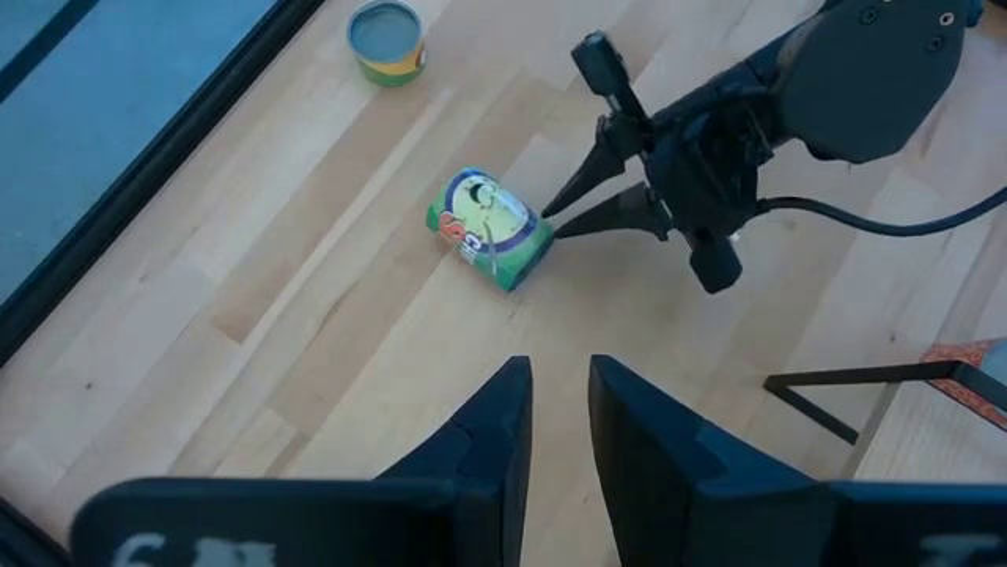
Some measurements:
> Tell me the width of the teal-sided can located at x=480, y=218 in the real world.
Around 2.3 in across.
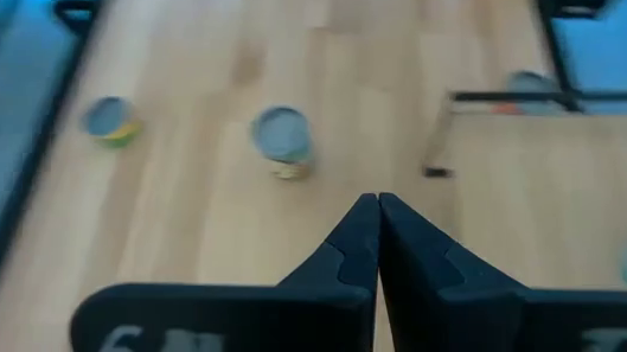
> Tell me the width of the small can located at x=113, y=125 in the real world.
Around 2.9 in across.
